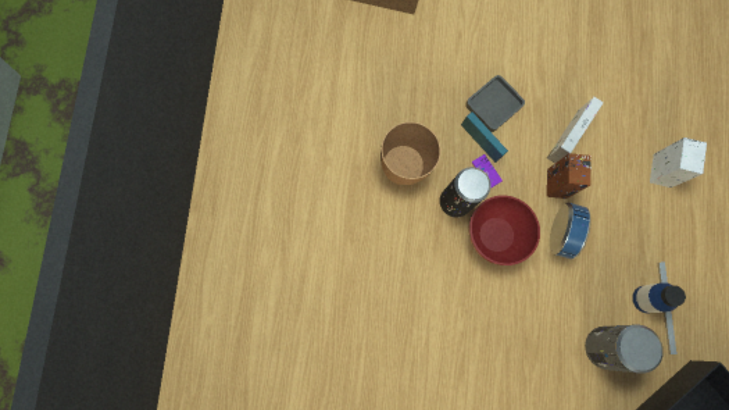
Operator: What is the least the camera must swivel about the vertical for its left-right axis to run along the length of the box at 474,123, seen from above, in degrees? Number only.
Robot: 50
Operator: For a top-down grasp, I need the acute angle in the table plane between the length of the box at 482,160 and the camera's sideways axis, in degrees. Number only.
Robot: 58
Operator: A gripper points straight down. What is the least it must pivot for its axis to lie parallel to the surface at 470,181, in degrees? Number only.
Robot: 90
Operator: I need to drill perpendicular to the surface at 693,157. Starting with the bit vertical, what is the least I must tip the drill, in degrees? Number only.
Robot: 0
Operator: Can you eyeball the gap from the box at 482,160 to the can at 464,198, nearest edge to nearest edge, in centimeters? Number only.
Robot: 3
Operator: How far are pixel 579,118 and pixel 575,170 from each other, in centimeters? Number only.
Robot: 10
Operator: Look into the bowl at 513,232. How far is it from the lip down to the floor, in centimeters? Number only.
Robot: 5
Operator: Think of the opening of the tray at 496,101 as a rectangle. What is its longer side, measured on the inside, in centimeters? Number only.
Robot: 7
